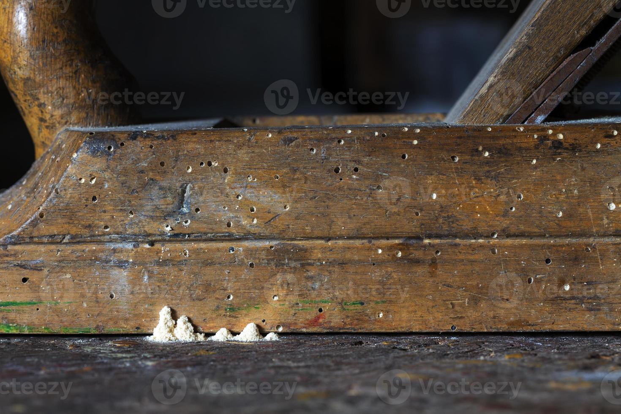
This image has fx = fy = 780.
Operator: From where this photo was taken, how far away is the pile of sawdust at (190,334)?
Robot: 0.243m
